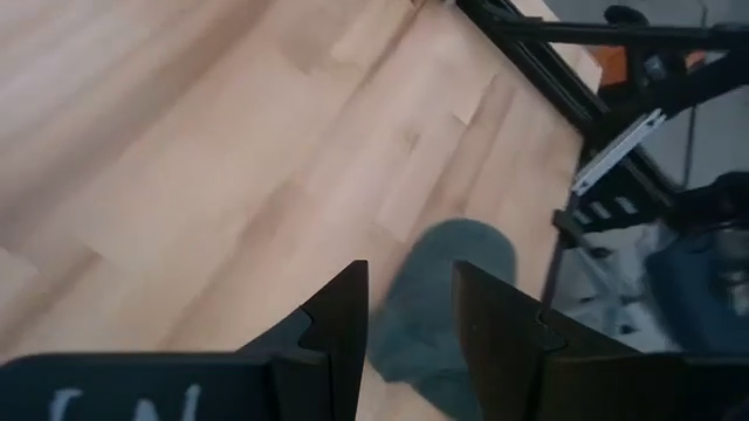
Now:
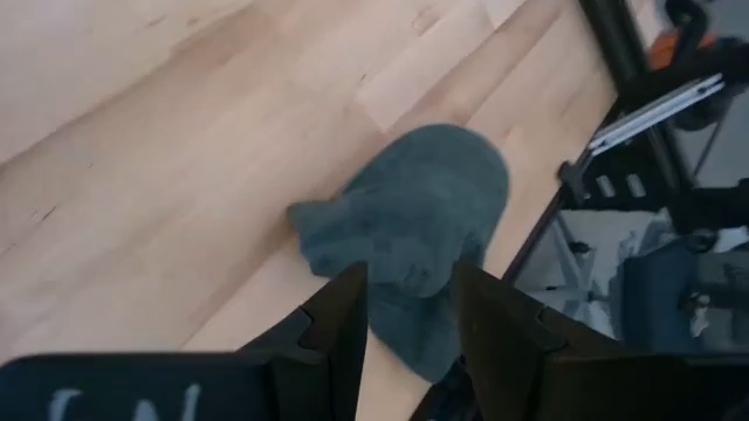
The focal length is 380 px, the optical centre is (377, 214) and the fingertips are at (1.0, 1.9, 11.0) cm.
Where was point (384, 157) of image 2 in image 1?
[410, 263]
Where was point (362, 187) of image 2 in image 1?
[399, 294]
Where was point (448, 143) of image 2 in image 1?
[457, 236]
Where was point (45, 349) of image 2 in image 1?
out of view
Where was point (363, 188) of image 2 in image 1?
[400, 295]
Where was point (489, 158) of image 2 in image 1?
[493, 238]
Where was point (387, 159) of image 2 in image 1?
[413, 264]
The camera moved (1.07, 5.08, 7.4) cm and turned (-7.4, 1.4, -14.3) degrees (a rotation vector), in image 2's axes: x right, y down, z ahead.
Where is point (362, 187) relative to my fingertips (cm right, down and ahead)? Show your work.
Same point in image 1: (399, 294)
Lens distortion: small
Corrected for the turn = (399, 294) rotated by (7.4, -1.4, 14.3) degrees = (375, 246)
Parallax in y = 246 − 187 = 59 px
Pixels from centre = 246 − 214 = 32 px
Depth = (focal length × move down − pixels from centre × move ahead) ÷ parallax = (380 × 5.08 − 32 × 7.4) ÷ 59 = (1930.4 − 236.8) ÷ 59 = 1693.6 ÷ 59 = 28.7 cm
Right of the camera = (x − centre x) × depth ÷ focal length = (362 − 377) × 28.7 ÷ 380 = -1.1 cm
Down from the camera = (y − centre y) × depth ÷ focal length = (187 − 214) × 28.7 ÷ 380 = -2.0 cm
Offset = (right, down, depth) − fingertips = (-1.1, -2.0, 28.7) − (1.0, 1.9, 11.0) = (-2.1, -3.9, 17.7) cm
Between the fingers? no
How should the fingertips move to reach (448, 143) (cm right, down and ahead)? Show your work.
Same point in image 1: (457, 236)
Lens distortion: small
Corrected for the turn = (457, 236) rotated by (7.4, -1.4, 14.3) degrees = (445, 205)
Parallax in y = 205 − 143 = 62 px
Pixels from centre = 205 − 214 = -9 px
Depth = (focal length × move down − pixels from centre × move ahead) ÷ parallax = (380 × 5.08 − (-9) × 7.4) ÷ 62 = (1930.4 − (-66.6)) ÷ 62 = 1997 ÷ 62 = 32.2 cm
Right of the camera = (x − centre x) × depth ÷ focal length = (448 − 377) × 32.2 ÷ 380 = 6.0 cm
Down from the camera = (y − centre y) × depth ÷ focal length = (143 − 214) × 32.2 ÷ 380 = -6.0 cm
Offset = (right, down, depth) − fingertips = (6.0, -6.0, 32.2) − (1.0, 1.9, 11.0) = (5.0, -7.9, 21.2) cm
Between the fingers? no
